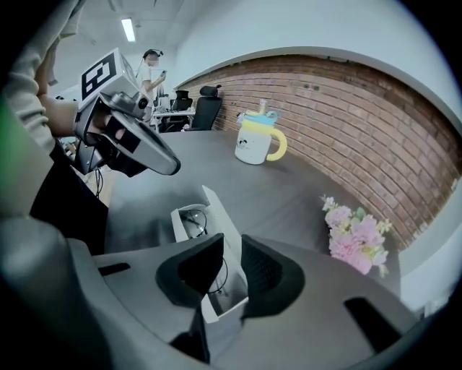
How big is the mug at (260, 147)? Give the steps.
Actual size ≈ 14.4 cm
Endpoints: (257, 164), (267, 120)
Size in the image = √((267 - 257)² + (164 - 120)²) = 45 px
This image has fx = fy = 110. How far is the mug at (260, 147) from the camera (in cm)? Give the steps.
Distance from the camera = focal length × actual size / size in the image = 110 × 14.4 / 45 = 35.2 cm
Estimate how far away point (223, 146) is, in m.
0.477
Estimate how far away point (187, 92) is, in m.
1.685
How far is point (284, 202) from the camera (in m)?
0.251
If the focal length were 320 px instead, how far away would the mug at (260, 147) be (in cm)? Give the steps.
Distance from the camera = focal length × actual size / size in the image = 320 × 14.4 / 45 = 102.4 cm
